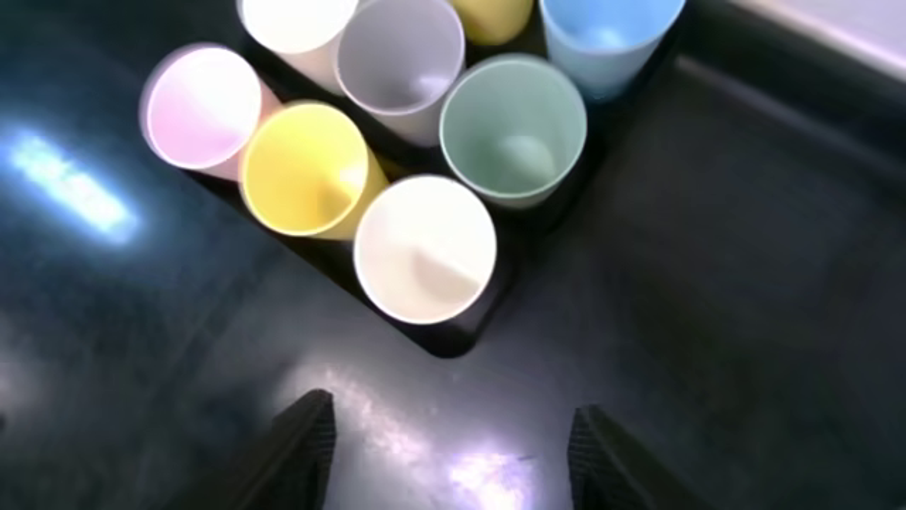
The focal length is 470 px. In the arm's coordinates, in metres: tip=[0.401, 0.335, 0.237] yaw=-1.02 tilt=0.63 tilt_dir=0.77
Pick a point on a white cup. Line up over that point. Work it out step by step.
White cup: at (426, 235)
Where the gripper would land: (503, 347)
Offset right in the image ≈ -0.042 m
Offset up in the image ≈ 0.066 m
Image right, in the arm's axes = (cos(yaw), sin(yaw)) = (cos(-1.02), sin(-1.02)) = (0.523, -0.852)
Image up, in the arm's axes = (-sin(yaw), cos(yaw)) = (0.852, 0.523)
Move = offset right · image right + offset up · image up = -0.042 · (0.523, -0.852) + 0.066 · (0.852, 0.523) = (0.034, 0.070) m
Target = tip + move = (0.401, 0.335) + (0.034, 0.070) = (0.435, 0.405) m
Length of the move = √(0.034² + 0.070²) = 0.078 m
Lined up before the move (within 0.02 m)? 0.078 ≥ 0.02, so no
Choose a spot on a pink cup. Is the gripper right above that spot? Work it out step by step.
Pink cup: at (208, 101)
Where the gripper would land: (503, 347)
Offset right in the image ≈ -0.187 m
Offset up in the image ≈ 0.152 m
Image right, in the arm's axes = (cos(yaw), sin(yaw)) = (cos(-1.02), sin(-1.02)) = (0.523, -0.852)
Image up, in the arm's axes = (-sin(yaw), cos(yaw)) = (0.852, 0.523)
Move = offset right · image right + offset up · image up = -0.187 · (0.523, -0.852) + 0.152 · (0.852, 0.523) = (0.032, 0.239) m
Target = tip + move = (0.401, 0.335) + (0.032, 0.239) = (0.433, 0.574) m
Length of the move = √(0.032² + 0.239²) = 0.241 m
Lined up (within 0.02 m)? 0.241 ≥ 0.02, so no
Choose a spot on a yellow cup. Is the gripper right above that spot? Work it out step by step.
Yellow cup: at (313, 179)
Where the gripper would land: (503, 347)
Offset right in the image ≈ -0.124 m
Offset up in the image ≈ 0.108 m
Image right, in the arm's axes = (cos(yaw), sin(yaw)) = (cos(-1.02), sin(-1.02)) = (0.523, -0.852)
Image up, in the arm's axes = (-sin(yaw), cos(yaw)) = (0.852, 0.523)
Move = offset right · image right + offset up · image up = -0.124 · (0.523, -0.852) + 0.108 · (0.852, 0.523) = (0.027, 0.162) m
Target = tip + move = (0.401, 0.335) + (0.027, 0.162) = (0.428, 0.497) m
Length of the move = √(0.027² + 0.162²) = 0.164 m
Lined up (within 0.02 m)? 0.164 ≥ 0.02, so no
